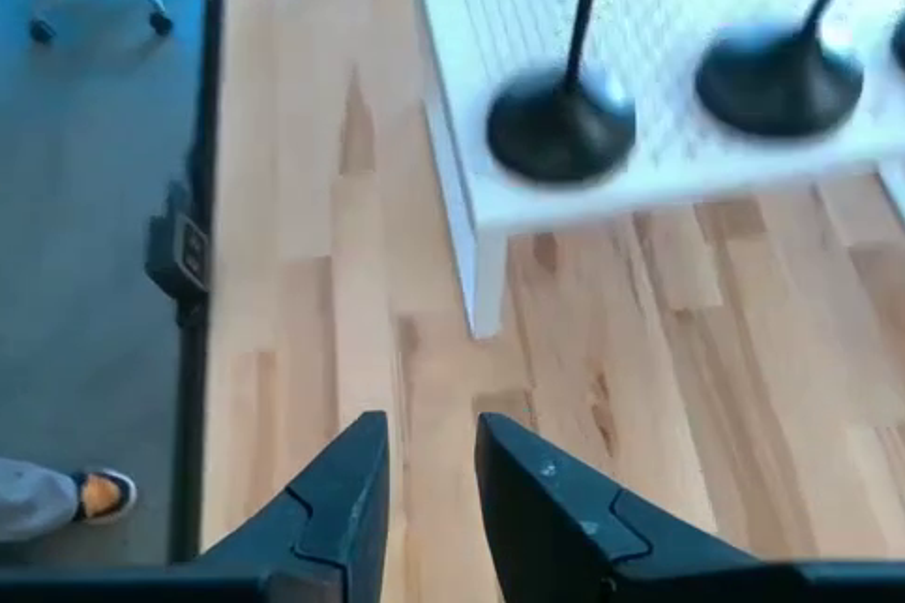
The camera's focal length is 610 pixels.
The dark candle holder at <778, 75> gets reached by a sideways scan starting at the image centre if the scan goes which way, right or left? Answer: Right
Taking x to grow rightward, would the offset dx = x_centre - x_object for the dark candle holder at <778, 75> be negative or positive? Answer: Negative
